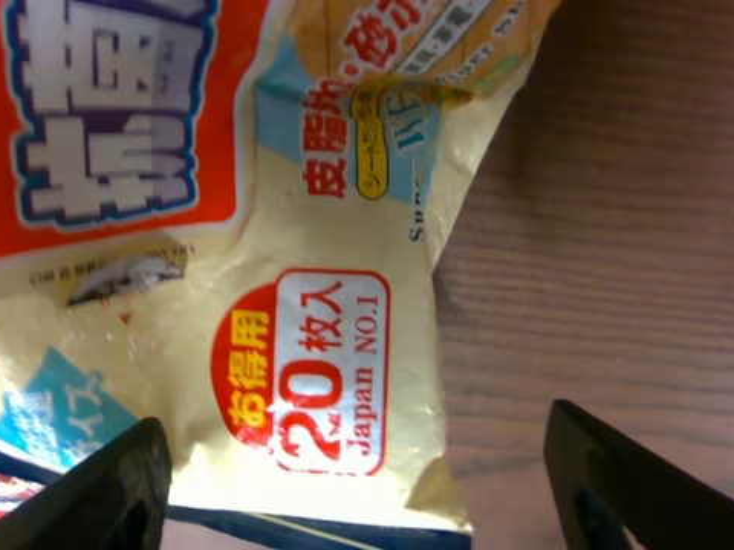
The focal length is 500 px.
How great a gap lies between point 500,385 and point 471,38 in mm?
105

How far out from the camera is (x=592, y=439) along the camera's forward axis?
0.262 feet

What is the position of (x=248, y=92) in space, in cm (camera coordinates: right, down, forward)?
(-1.9, -2.9, 7.8)

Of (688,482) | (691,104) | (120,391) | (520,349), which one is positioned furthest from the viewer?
(520,349)

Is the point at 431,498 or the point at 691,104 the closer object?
the point at 431,498

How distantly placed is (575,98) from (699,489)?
8.5cm

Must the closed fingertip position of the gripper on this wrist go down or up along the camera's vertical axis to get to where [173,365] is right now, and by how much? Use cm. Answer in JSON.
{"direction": "up", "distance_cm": 1.8}

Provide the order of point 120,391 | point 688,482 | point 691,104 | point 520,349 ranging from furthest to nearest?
point 520,349
point 691,104
point 120,391
point 688,482

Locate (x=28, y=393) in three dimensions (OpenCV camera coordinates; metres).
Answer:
(-0.060, 0.021, 0.085)

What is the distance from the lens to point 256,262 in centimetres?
8.4

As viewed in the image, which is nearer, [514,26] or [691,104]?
[514,26]

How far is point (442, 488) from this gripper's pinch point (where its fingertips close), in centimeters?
2.1

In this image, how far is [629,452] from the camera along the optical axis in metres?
0.073

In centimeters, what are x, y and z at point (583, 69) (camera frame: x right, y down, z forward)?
(4.9, -4.6, 11.3)

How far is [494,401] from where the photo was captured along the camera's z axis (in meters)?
0.154

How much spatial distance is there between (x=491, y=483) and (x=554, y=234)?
90 millimetres

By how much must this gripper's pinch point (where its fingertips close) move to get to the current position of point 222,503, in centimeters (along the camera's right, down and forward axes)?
(-2.3, 1.0, 0.1)

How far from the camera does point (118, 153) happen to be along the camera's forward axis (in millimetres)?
74

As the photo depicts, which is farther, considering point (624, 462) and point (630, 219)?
point (630, 219)

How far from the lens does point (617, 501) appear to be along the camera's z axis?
7.4 centimetres

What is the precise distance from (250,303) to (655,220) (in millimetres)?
109

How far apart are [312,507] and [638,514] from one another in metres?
0.056

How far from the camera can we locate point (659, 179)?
0.128 meters

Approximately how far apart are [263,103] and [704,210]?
11.8cm

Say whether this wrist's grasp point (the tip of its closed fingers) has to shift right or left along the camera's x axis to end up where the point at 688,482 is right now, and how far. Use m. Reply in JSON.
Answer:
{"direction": "right", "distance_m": 0.046}

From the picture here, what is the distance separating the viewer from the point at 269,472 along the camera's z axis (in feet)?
0.302

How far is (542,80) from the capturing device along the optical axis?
0.370 feet
